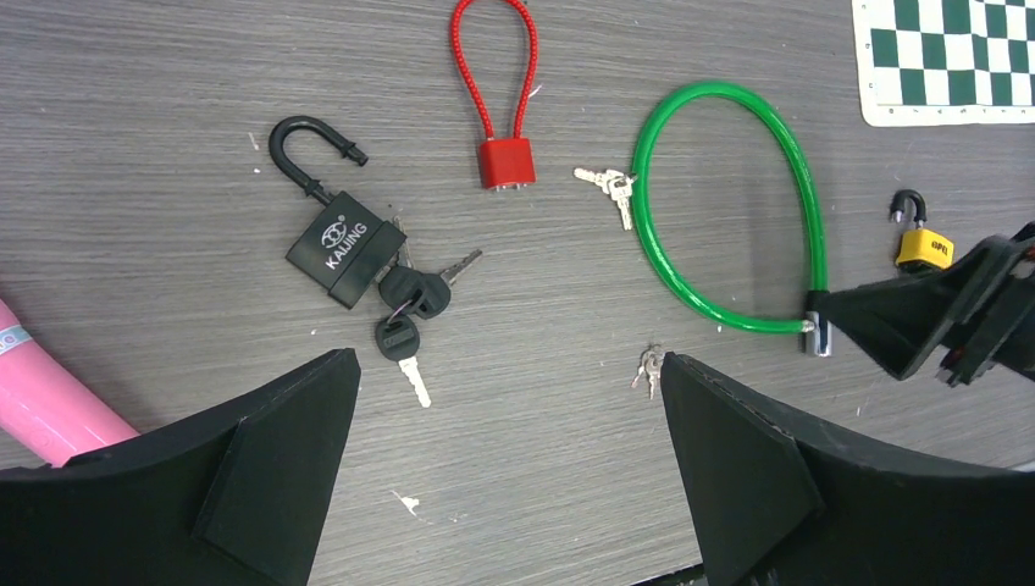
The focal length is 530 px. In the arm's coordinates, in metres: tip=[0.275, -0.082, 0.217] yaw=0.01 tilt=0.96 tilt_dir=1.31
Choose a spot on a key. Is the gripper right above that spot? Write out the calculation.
Key: pixel (397, 336)
Spot straight below the gripper: (398, 335)
Offset right in the image ≈ -0.001 m
Offset up in the image ≈ 0.000 m
Image right, in the arm's axes = (cos(yaw), sin(yaw)) = (cos(0.01), sin(0.01)) = (1.000, 0.010)
Image up, in the arm's axes = (-sin(yaw), cos(yaw)) = (-0.010, 1.000)
Move = offset right × image right + offset up × image up = -0.001 × (1.000, 0.010) + 0.000 × (-0.010, 1.000) = (-0.001, 0.000) m
Goal = tip + move = (0.275, -0.082) + (-0.001, 0.000) = (0.274, -0.082) m
Distance to move = √((-0.001)² + 0.000²) = 0.001 m
Lined up (within 0.02 m)? 0.001 < 0.02, so yes
